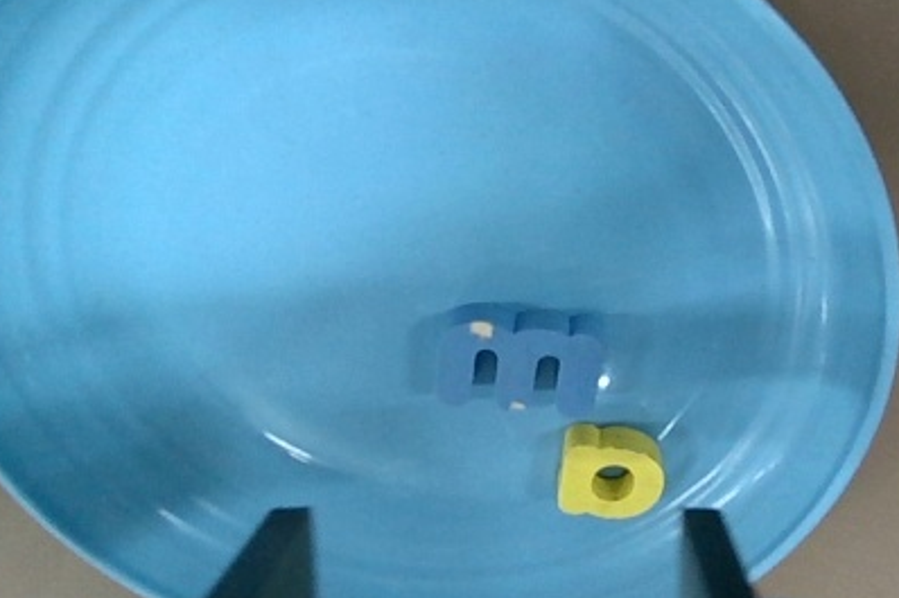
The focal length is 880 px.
In the image seen by the wrist camera, must the arm shift upward or downward to aim at the blue plate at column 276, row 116? Return JSON.
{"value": "up"}

How far away along the pointing direction is the blue plate from the gripper fingertips? I need it in cm. Return JSON.
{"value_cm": 1.7}

how far left or right do the fingers have to go to be in line with the blue plate
I need it in cm. Return JSON. Count left as positive.
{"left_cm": 4.4}

